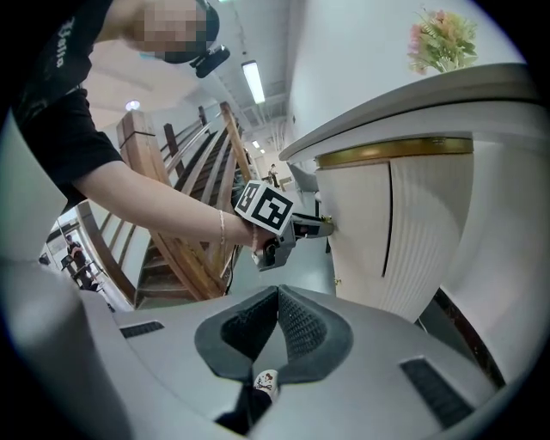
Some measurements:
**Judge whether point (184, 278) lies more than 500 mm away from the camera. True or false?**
true

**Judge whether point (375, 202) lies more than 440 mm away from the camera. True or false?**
false

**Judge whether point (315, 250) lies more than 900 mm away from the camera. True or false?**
true

